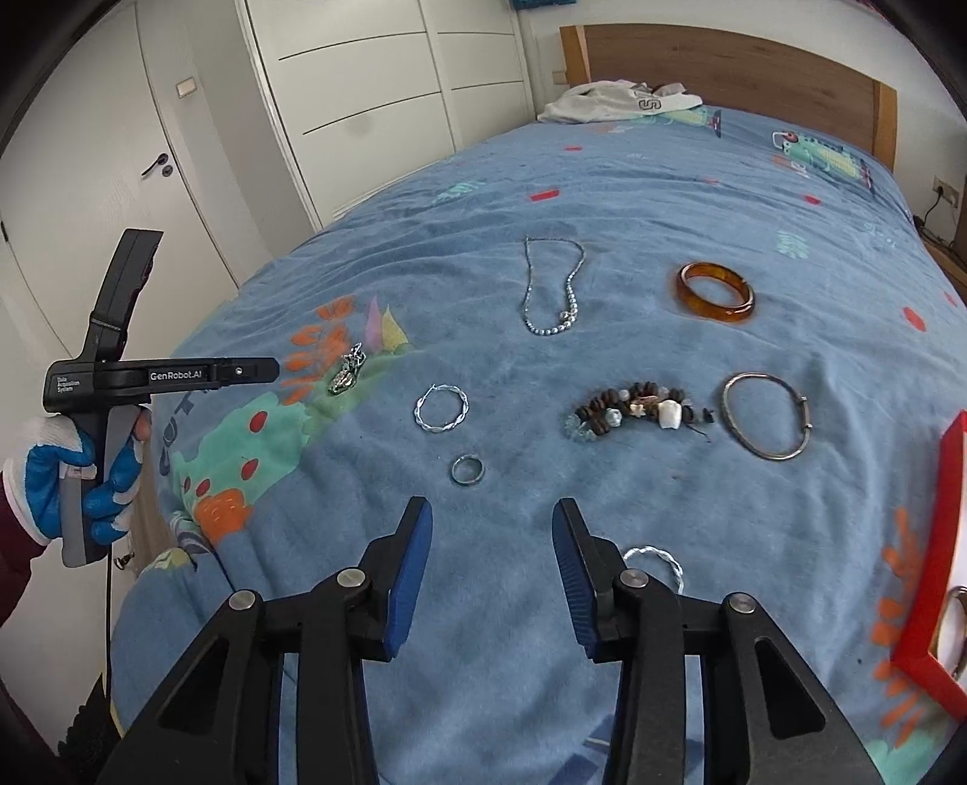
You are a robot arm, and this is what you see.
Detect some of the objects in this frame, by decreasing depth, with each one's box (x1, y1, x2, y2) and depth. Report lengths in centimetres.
1. silver pendant: [328, 344, 366, 396], 31.6 cm
2. silver bead necklace: [522, 237, 586, 337], 28.6 cm
3. amber bangle: [676, 261, 755, 322], 26.7 cm
4. brown beaded bracelet: [574, 381, 714, 437], 22.2 cm

